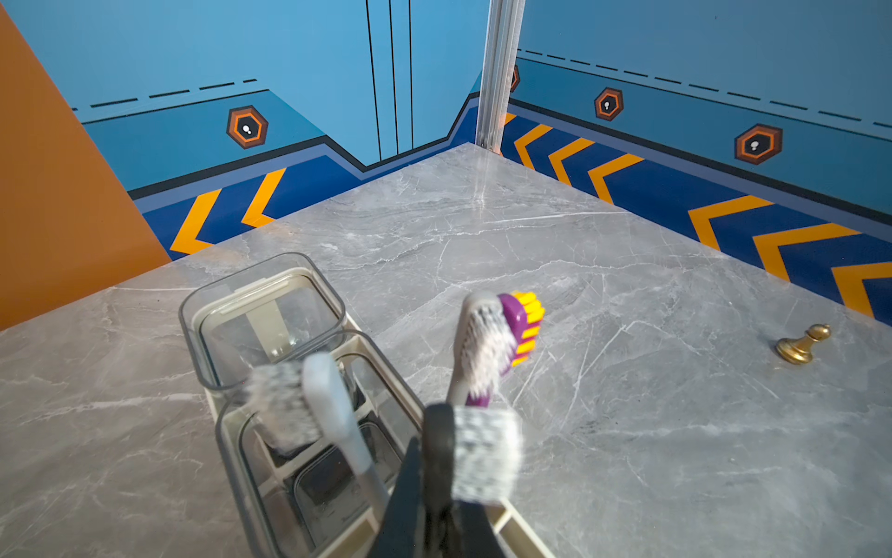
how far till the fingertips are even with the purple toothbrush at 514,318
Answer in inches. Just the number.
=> 0.3
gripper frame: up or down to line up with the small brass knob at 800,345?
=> down
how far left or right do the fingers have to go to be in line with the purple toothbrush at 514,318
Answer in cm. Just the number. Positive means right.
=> 2.1
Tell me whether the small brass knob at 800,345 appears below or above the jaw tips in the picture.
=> above
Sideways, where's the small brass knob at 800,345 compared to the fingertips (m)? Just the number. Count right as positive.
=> 0.342
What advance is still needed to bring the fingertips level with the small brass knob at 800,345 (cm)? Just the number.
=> 17.0
